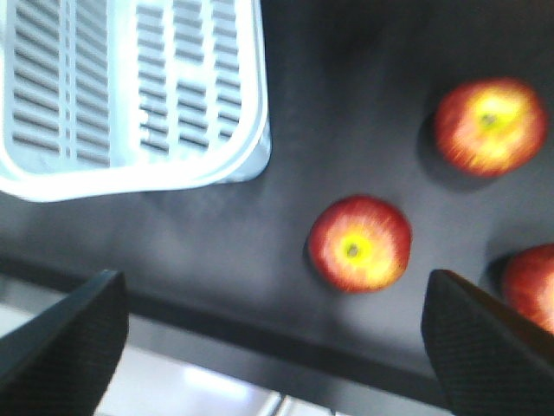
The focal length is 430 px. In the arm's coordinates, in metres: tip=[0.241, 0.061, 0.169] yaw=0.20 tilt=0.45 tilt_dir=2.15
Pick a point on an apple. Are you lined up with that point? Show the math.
Apple: pixel (360, 237)
Where the gripper would land: (317, 246)
Offset right in the picture ≈ 0.031 m
Offset up in the picture ≈ 0.008 m
Picture right, in the arm's axes = (cos(yaw), sin(yaw)) = (cos(0.20), sin(0.20)) = (0.980, 0.199)
Picture up, in the arm's axes = (-sin(yaw), cos(yaw)) = (-0.199, 0.980)
Move = offset right × picture right + offset up × picture up = 0.031 × (0.980, 0.199) + 0.008 × (-0.199, 0.980) = (0.029, 0.014) m
Goal = tip + move = (0.241, 0.061) + (0.029, 0.014) = (0.270, 0.075) m
Distance to move = √(0.029² + 0.014²) = 0.032 m
Lined up (within 0.02 m)? 0.032 ≥ 0.02, so no
